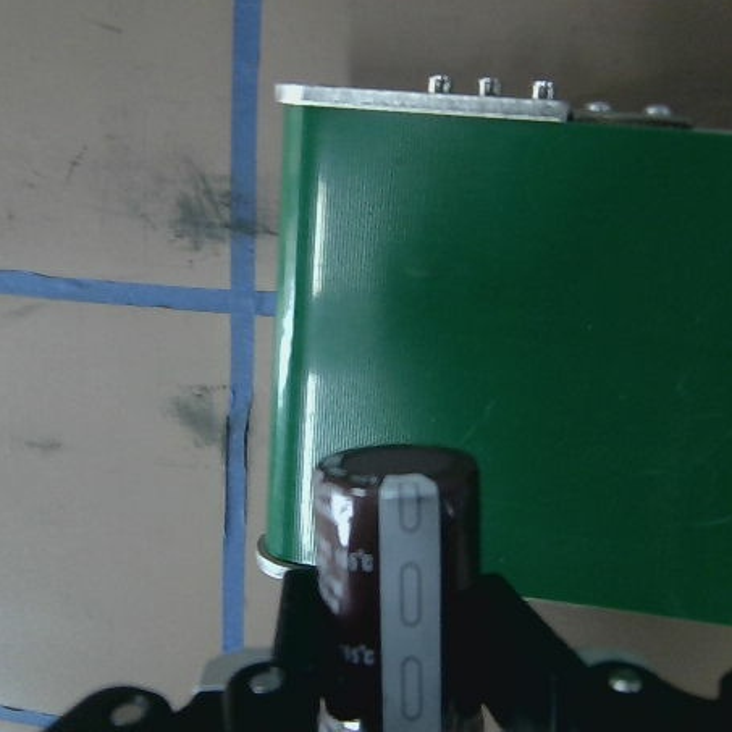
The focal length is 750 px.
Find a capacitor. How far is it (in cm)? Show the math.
Location: (393, 506)
Opposite edges: (320, 590), (465, 587)
Apparent size = sqrt((465 - 320)^2 + (590 - 587)^2) = 145 px
Physical size: about 2.5 cm
Depth = focal length * physical size / apparent size = 750 * 2.5 / 145 = 12.9 cm
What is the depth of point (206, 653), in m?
0.366
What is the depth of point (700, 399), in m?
0.225
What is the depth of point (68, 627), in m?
0.375
